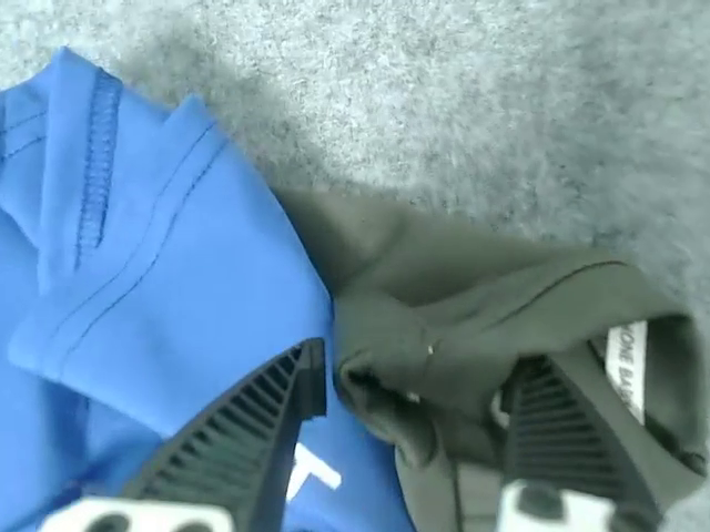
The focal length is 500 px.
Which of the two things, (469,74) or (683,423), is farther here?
(469,74)

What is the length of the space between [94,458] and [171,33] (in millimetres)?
158

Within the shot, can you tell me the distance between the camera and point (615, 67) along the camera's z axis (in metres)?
0.155

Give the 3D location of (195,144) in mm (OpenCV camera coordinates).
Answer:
(-46, -36, 147)

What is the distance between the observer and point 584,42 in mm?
157

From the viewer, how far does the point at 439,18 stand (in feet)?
0.551

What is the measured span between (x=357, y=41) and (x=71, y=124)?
0.318 feet

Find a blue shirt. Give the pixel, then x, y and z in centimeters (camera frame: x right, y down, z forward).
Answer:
(145,288), at (-6.0, 0.6, 14.5)

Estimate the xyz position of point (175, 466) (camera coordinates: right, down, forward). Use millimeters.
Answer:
(-30, 34, 85)

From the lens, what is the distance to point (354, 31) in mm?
176

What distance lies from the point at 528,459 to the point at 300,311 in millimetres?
71

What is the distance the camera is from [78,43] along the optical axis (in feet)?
0.676

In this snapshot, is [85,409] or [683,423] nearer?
[683,423]

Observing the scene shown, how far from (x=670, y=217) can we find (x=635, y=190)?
0.52 inches

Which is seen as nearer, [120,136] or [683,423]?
[683,423]

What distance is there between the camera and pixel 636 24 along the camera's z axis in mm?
153

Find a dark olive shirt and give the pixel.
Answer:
(488, 321)

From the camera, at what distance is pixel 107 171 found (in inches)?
5.96

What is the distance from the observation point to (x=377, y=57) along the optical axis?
17.4 cm
